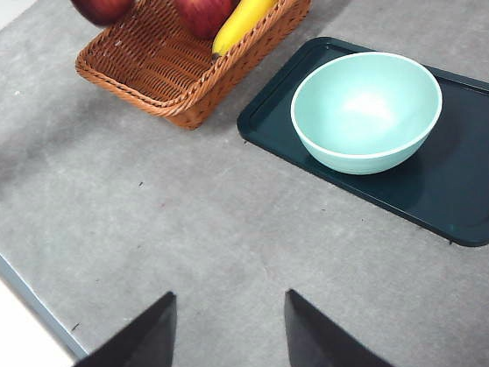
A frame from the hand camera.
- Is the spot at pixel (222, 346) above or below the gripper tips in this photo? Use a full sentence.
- The spot at pixel (222, 346) appears below the gripper tips in the photo.
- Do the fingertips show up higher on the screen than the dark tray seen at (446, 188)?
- No.
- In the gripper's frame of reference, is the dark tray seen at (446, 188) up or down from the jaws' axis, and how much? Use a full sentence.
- The gripper's vertical error to the dark tray seen at (446, 188), expressed in its own frame, is 0.033 m down.
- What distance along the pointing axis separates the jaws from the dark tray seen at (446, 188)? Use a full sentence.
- The approach depth from the fingertips to the dark tray is about 0.214 m.
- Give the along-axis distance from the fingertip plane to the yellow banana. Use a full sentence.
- The forward distance from the fingertips along the tool axis to the yellow banana is 0.392 m.
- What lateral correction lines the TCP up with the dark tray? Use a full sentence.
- The lateral shift required before the jaws line up with the dark tray is 0.183 m to the right.
